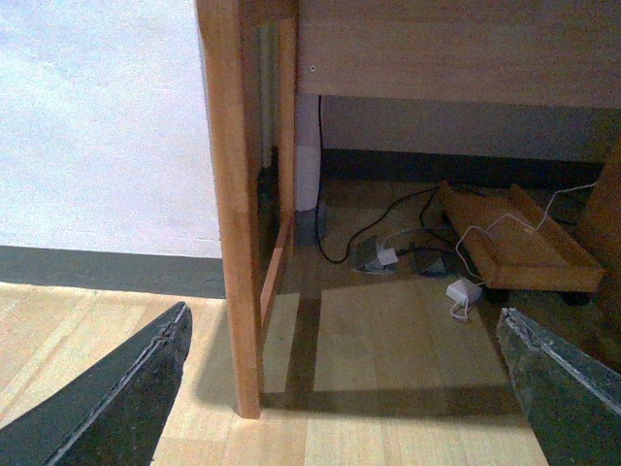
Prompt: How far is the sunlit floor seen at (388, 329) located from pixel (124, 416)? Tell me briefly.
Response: ~78.2 cm

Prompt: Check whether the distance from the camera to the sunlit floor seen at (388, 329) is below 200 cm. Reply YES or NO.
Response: YES.

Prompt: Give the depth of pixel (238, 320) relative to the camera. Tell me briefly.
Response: The depth is 48.0 cm.

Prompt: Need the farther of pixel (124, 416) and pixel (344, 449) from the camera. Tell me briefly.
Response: It would be pixel (344, 449).

